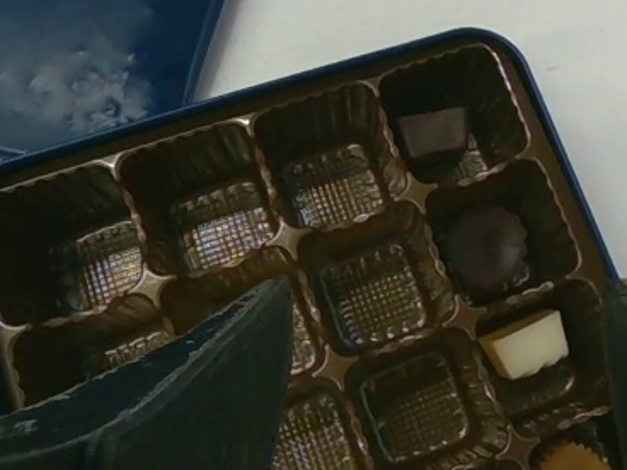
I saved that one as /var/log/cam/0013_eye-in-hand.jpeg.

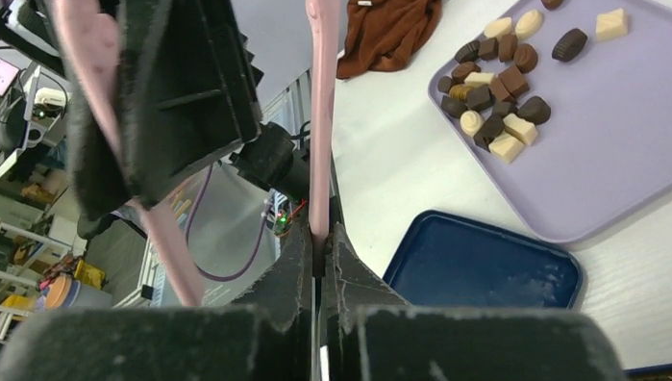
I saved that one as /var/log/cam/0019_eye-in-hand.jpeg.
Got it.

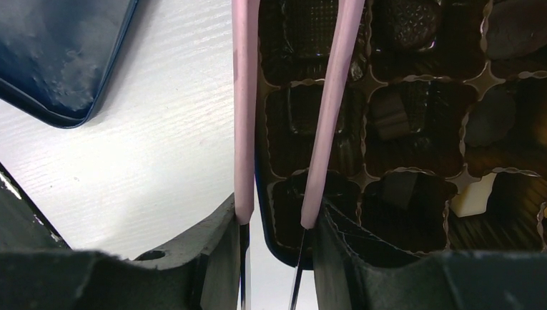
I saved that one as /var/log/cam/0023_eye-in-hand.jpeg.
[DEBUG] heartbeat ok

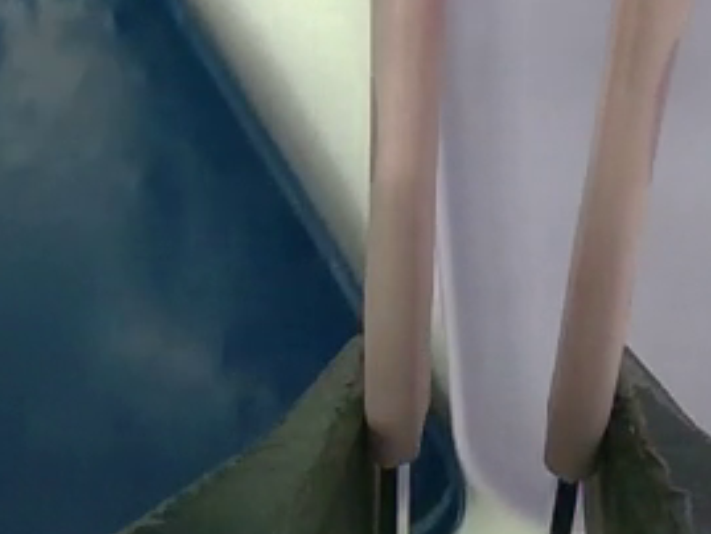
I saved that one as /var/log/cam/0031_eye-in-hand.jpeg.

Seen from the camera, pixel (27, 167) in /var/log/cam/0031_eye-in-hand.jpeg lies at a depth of 23.1 centimetres.
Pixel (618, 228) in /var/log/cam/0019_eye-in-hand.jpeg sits 35.0 centimetres from the camera.
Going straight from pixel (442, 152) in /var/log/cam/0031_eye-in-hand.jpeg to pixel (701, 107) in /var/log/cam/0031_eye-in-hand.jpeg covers 5.3 centimetres.
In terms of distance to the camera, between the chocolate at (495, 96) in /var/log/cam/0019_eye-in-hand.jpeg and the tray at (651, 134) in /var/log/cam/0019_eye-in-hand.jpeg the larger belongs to the chocolate.
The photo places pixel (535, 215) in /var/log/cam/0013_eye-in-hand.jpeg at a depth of 24.6 centimetres.
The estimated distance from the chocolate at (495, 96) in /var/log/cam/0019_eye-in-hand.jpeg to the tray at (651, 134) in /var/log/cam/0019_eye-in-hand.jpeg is 16.1 centimetres.
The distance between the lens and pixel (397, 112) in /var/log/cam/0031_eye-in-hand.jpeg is 9.9 centimetres.
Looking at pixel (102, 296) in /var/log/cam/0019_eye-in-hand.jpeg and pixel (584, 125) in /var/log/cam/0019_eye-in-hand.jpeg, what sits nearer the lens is pixel (584, 125) in /var/log/cam/0019_eye-in-hand.jpeg.
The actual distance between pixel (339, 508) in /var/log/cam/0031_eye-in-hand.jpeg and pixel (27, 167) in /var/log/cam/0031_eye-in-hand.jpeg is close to 15.7 centimetres.
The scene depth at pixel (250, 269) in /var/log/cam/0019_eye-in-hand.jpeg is 67.4 centimetres.
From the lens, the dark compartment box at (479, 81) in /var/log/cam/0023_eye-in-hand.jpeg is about 11.4 centimetres away.
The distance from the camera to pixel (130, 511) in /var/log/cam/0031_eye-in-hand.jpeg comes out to 27.6 centimetres.
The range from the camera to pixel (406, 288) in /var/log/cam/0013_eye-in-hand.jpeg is 26.9 centimetres.
